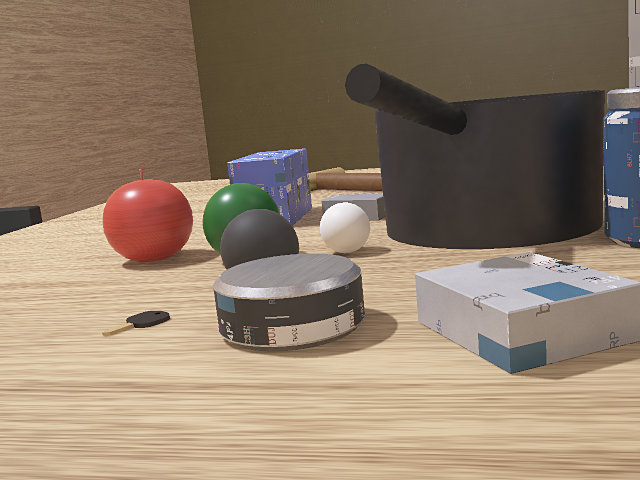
Operator: What's the distance to the point at x=540, y=268 from the camera position?
Robot: 362 mm
Operator: Give me the range from the camera to the point at x=446, y=163.
Robot: 541 mm
Operator: Which one is more distant from the lens: the point at x=89, y=376 or the pot at x=485, y=164?
Robot: The pot at x=485, y=164
